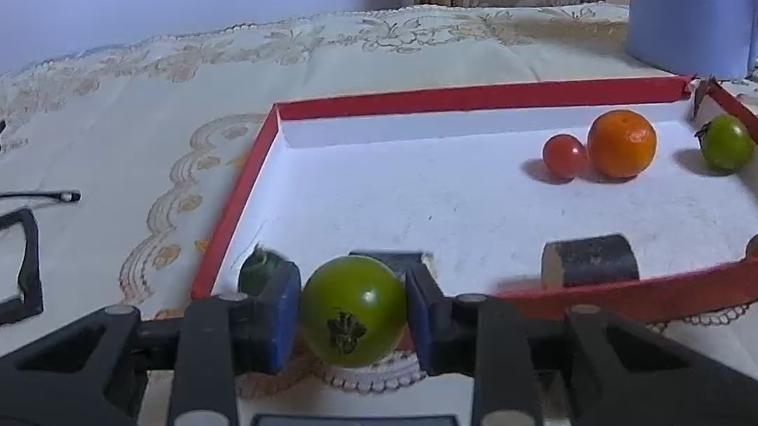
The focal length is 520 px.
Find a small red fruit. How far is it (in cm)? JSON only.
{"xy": [563, 154], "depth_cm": 28.8}
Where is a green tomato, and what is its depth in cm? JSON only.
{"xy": [353, 303], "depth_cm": 13.5}
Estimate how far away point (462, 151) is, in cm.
33.3
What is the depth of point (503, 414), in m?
0.062
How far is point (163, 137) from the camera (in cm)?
41.2
